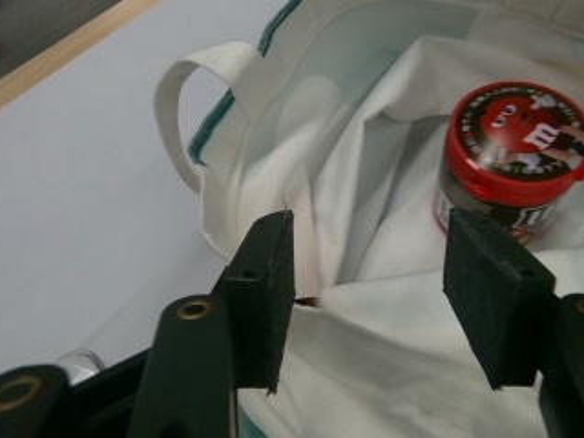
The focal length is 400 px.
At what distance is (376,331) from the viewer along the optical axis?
17.9cm

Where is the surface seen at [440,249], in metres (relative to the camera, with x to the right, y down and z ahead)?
(0.088, 0.018, 0.227)

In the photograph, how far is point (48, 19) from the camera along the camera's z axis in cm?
159.9

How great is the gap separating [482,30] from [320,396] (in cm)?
21.8

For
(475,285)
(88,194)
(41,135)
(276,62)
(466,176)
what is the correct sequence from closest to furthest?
1. (475,285)
2. (466,176)
3. (276,62)
4. (88,194)
5. (41,135)

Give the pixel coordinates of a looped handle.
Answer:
(183, 110)

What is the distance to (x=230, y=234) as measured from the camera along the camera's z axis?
0.590 feet

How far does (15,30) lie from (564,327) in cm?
201.1

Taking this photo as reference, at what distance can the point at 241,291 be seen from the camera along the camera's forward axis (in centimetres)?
7.4

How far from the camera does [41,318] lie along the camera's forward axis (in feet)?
0.850

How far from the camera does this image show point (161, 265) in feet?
0.857

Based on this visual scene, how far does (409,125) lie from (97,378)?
0.751 feet

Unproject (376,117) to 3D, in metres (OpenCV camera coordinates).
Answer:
(0.047, -0.056, 0.215)

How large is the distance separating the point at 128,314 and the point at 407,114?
0.687 ft

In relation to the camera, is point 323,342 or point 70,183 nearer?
point 323,342

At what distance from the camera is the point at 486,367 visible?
0.077 meters

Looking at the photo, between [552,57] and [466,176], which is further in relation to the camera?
[552,57]

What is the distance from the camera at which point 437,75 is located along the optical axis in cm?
24.5
